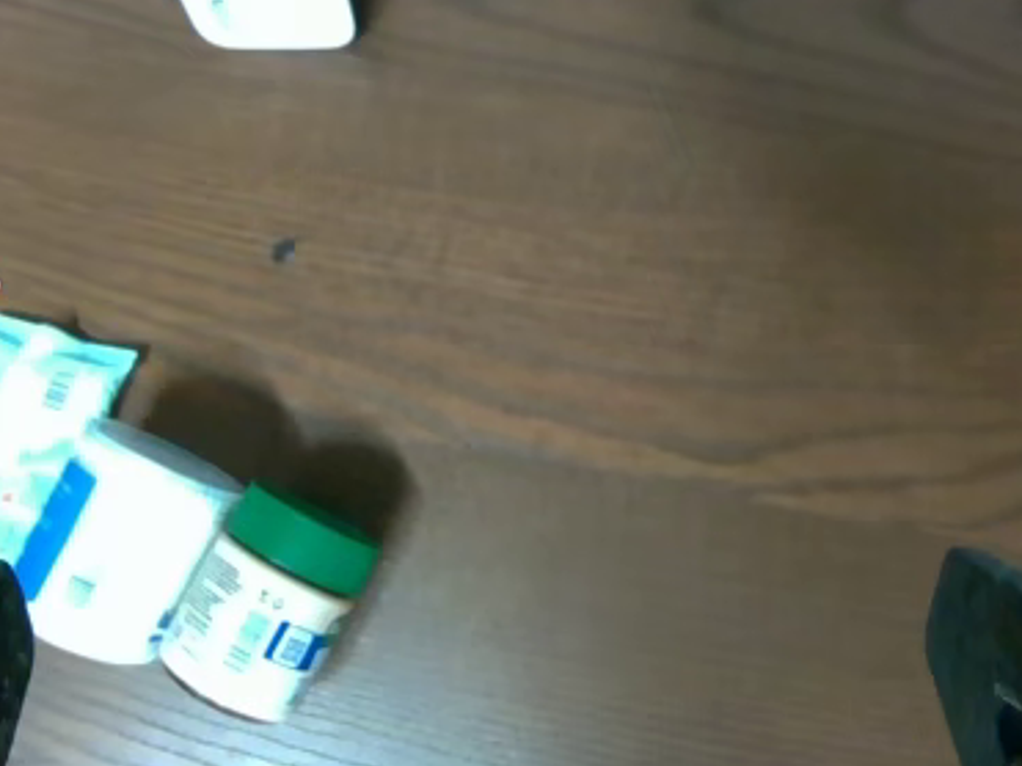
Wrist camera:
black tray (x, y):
not found
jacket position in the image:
not in frame
jar pixel:
<265, 615>
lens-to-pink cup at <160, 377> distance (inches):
can't see any pink cup
